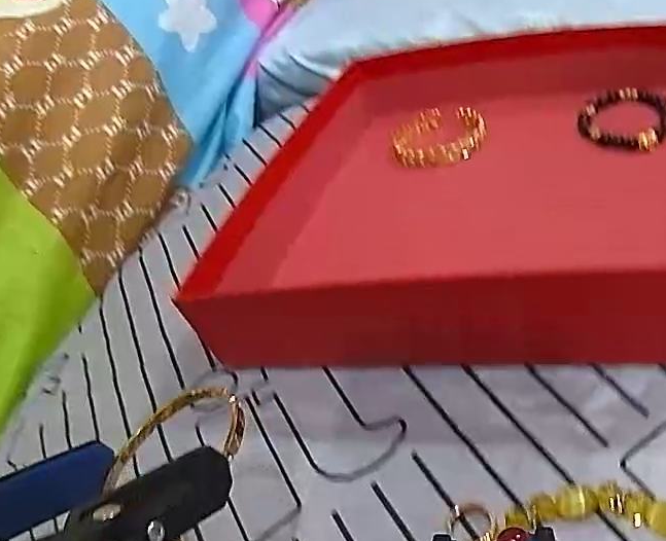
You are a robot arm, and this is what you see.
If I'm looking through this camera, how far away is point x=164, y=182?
490 mm
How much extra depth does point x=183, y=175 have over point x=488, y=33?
74 mm
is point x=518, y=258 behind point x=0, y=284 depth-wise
Nope
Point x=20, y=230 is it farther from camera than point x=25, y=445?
Yep
